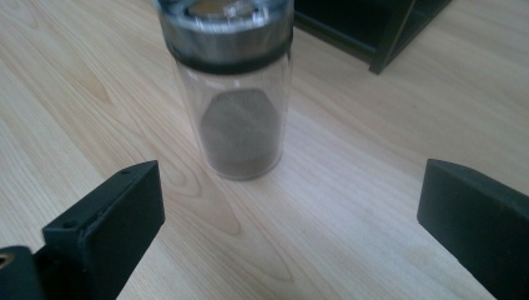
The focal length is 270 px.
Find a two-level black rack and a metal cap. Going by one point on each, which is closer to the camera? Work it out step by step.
Two-level black rack: at (369, 28), depth ≈ 28.3 cm
Metal cap: at (226, 35), depth ≈ 10.9 cm
Comparison: 10.9 < 28.3
Answer: metal cap
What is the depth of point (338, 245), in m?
0.167
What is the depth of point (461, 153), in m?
0.206
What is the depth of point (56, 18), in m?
0.325
